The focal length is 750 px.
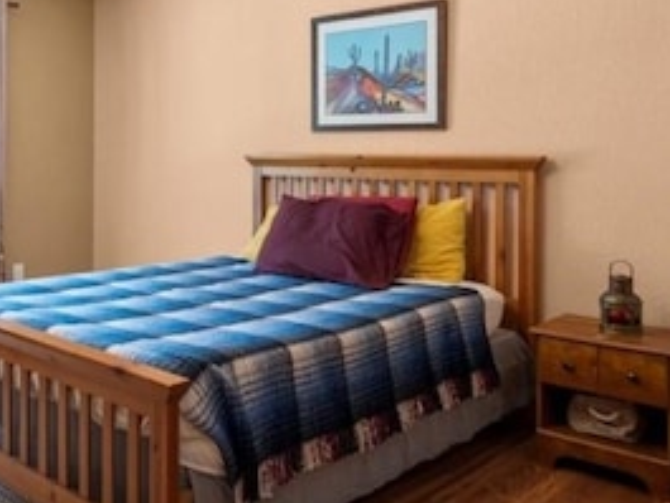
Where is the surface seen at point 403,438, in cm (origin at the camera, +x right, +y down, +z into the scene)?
(21, 65, 291)

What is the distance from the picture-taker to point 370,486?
274cm

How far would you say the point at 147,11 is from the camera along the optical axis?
489 centimetres

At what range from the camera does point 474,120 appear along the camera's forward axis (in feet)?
12.3

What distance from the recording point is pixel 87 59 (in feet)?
17.1

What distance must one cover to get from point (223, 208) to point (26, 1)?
6.63 feet

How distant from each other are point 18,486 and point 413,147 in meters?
2.46

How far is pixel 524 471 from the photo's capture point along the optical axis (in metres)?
3.22

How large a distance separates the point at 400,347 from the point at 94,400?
3.71 ft

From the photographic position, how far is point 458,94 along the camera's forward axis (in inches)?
148

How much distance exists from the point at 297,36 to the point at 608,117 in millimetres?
1670

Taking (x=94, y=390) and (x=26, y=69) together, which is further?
(x=26, y=69)

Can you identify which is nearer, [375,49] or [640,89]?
[640,89]

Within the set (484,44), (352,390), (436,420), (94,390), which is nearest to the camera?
(94,390)

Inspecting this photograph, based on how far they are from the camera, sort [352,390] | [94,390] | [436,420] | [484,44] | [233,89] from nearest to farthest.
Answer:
1. [94,390]
2. [352,390]
3. [436,420]
4. [484,44]
5. [233,89]

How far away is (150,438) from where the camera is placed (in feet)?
6.62

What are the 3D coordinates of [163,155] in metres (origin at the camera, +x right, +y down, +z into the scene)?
(-1.16, -0.65, 4.94)

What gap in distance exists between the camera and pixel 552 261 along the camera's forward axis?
360 cm

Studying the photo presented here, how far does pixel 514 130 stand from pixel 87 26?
320 cm

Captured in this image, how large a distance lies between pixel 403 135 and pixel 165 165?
5.78ft

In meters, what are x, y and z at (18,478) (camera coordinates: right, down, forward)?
(-1.03, 0.75, 2.39)

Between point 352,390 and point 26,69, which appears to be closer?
point 352,390

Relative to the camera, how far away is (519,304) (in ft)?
11.9
